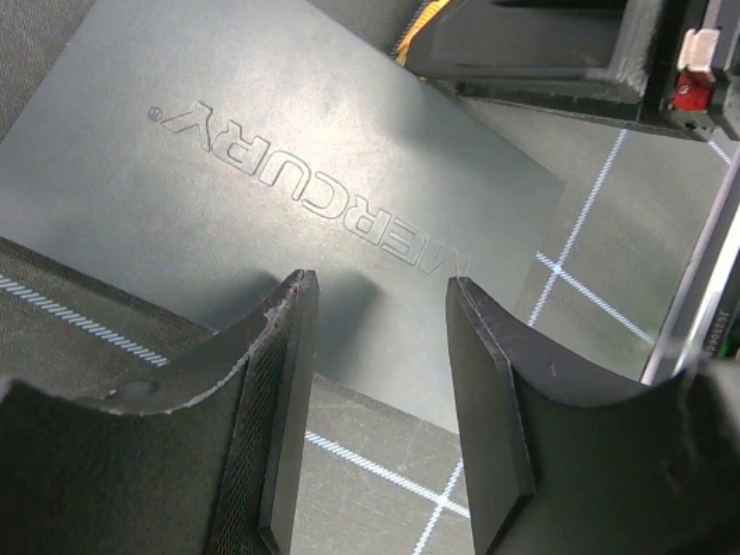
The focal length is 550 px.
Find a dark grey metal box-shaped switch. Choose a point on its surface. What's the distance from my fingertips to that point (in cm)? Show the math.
Where the fingertips would meet: at (381, 289), depth: about 14.9 cm
Dark grey metal box-shaped switch: at (213, 145), depth: about 15.4 cm
Ahead = object depth - fingertip depth = 15.4 - 14.9 = 0.5 cm
Right of the fingertips: about -4.7 cm
Down from the fingertips: about -4.0 cm
Distance = sqrt(ahead^2 + right^2 + down^2) = sqrt(0.5^2 + (-4.7)^2 + (-4.0)^2) = 6.2 cm
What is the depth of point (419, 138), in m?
0.180
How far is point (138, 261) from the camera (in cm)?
14.7
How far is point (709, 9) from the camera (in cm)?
12.6
